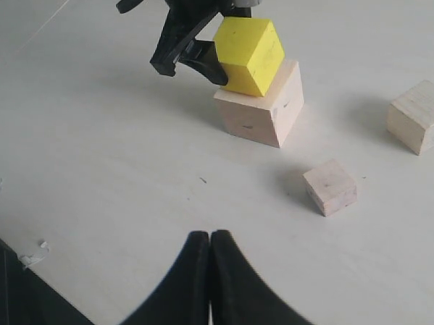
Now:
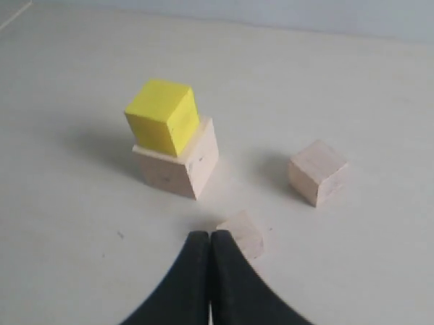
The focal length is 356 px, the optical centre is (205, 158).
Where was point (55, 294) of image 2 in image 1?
[146, 235]
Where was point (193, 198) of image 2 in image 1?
[276, 146]
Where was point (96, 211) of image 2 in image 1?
[179, 159]
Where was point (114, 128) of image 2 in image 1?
[193, 78]
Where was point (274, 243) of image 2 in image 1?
[368, 193]
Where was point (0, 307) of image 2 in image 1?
[99, 244]
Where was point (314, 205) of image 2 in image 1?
[417, 153]
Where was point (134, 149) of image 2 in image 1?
[215, 96]
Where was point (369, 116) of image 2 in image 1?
out of view
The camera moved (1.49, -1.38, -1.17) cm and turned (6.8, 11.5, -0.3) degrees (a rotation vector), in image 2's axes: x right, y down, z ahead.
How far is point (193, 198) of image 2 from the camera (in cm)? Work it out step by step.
Match in image 1: (276, 146)
Lens distortion: small
With the camera's turn undone = (276, 146) rotated by (-6.8, -11.5, 0.3) degrees = (204, 188)
Disparity in x = 204 - 193 = 11 px
Pixels from centre = 204 - 205 = -1 px
Depth = (focal length × move right - pixels from centre × move ahead) / disparity = (356 × 1.49 - (-1) × (-1.17)) / 11 = (530.44 - 1.17) / 11 = 529.27 / 11 = 48.1 cm
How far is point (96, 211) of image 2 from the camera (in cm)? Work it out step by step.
Match in image 1: (179, 159)
Lens distortion: small
With the camera's turn undone = (179, 159) rotated by (-6.8, -11.5, 0.3) degrees = (104, 202)
Disparity in y = 202 - 211 = -9 px, too small to triangulate
Depth ≈ 51.2 cm
